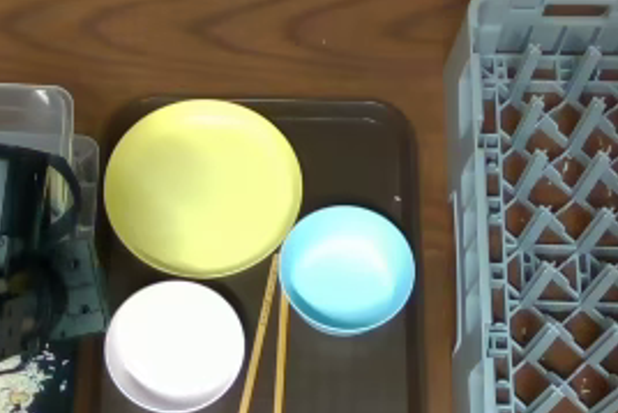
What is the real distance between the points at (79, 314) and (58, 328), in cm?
1.8
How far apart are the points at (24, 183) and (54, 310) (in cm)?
10.8
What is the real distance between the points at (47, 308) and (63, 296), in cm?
2.8
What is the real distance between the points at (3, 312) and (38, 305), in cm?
9.9
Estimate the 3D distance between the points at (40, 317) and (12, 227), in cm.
7.8
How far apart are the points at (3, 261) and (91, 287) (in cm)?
12.2
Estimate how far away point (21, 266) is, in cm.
65.6
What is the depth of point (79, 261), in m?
0.703
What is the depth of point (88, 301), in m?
0.704
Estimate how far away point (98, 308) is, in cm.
70.4
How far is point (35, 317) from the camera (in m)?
0.656
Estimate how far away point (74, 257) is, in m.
0.703
